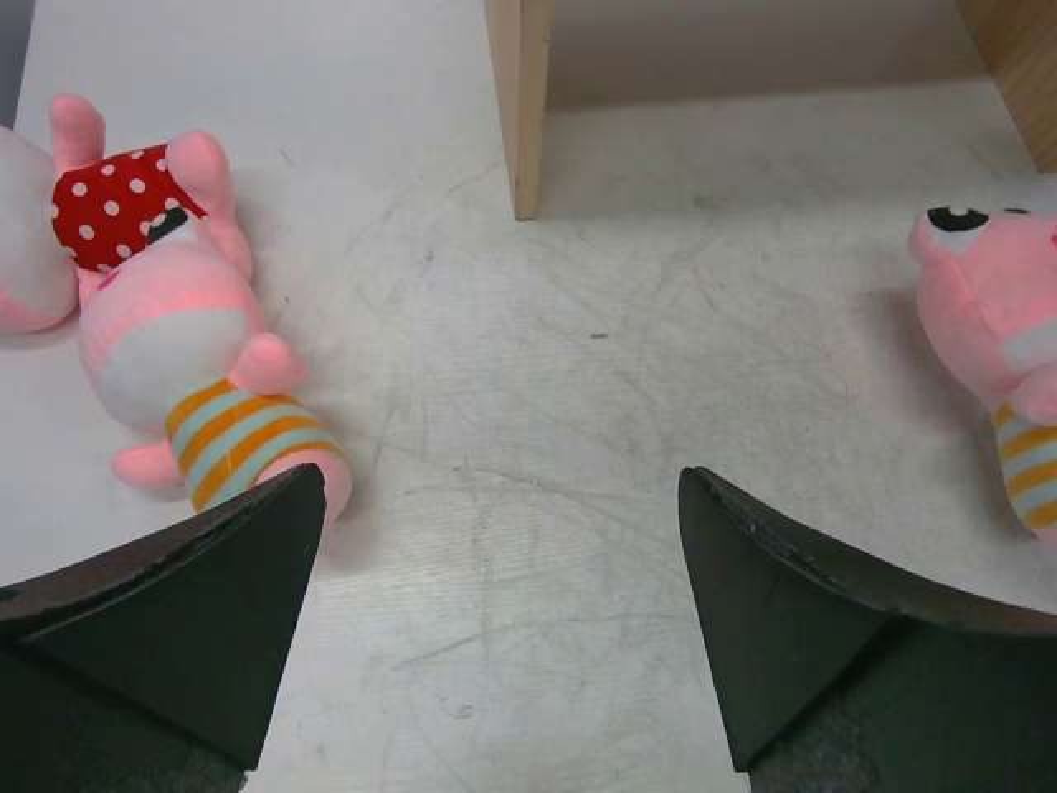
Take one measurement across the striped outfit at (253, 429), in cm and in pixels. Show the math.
Real size ≈ 6.7 cm
Opposite edges: (177, 459), (305, 409)
Apparent size = √((305 − 177)² + (459 − 409)²) = 137 px
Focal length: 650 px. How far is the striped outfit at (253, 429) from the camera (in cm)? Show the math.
Distance from the camera = focal length × real size / apparent size = 650 × 6.7 / 137 = 31.8 cm
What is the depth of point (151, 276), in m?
0.312
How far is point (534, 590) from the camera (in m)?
0.359
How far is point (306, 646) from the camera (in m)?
0.346
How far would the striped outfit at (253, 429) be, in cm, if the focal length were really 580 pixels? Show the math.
Distance from the camera = focal length × real size / apparent size = 580 × 6.7 / 137 = 28.4 cm
